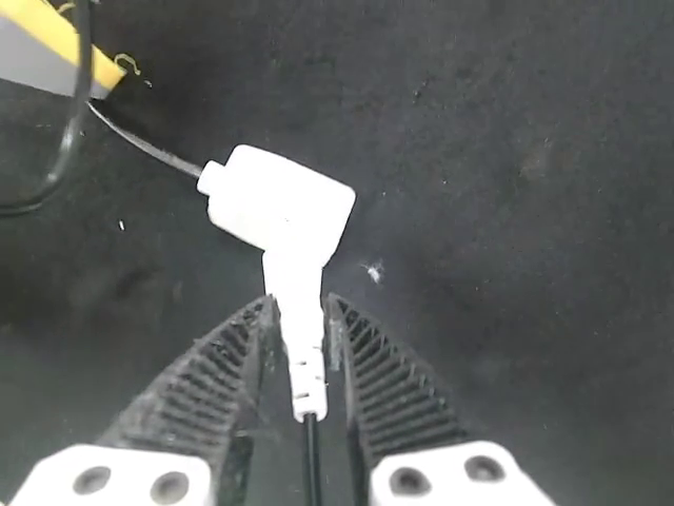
Tell me if the spot at column 195, row 103 is nearer to the camera than 8 centimetres. (yes/no) -> no
Tell me if the spot at column 85, row 245 is nearer to the camera than 39 centimetres. (yes/no) -> yes
Tell me if the spot at column 555, row 458 is nearer to the camera than 13 centimetres. (yes/no) -> no
Tell me if the spot at column 502, row 396 is nearer to the camera than 41 centimetres. (yes/no) -> yes
Tell me if the spot at column 84, row 251 is nearer to the camera than 10 centimetres. (yes/no) -> no
Tell me if the spot at column 622, row 465 is nearer to the camera than 30 centimetres. (yes/no) -> yes
The spot at column 84, row 251 is how far from the spot at column 195, row 103? -> Estimated: 7.3 centimetres.
Looking at this photo, what's the depth of the spot at column 434, row 194? -> 19.3 centimetres or so.
